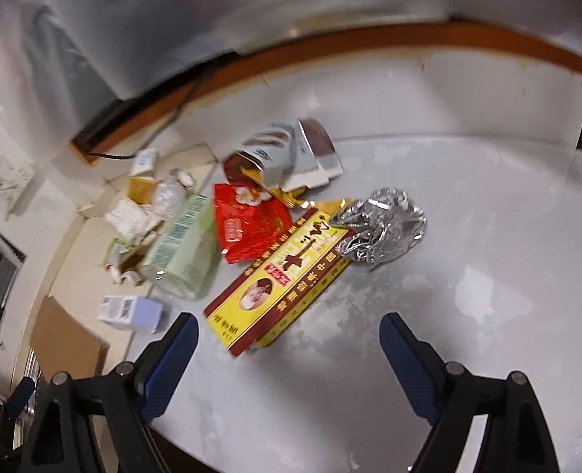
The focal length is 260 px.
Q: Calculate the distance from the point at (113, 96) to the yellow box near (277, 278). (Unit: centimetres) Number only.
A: 35.4
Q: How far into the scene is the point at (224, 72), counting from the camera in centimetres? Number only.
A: 27.4
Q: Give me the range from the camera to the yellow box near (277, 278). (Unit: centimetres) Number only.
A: 20.3
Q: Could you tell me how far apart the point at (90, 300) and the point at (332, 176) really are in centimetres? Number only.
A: 45.2
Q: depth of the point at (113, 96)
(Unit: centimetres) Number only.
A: 26.6
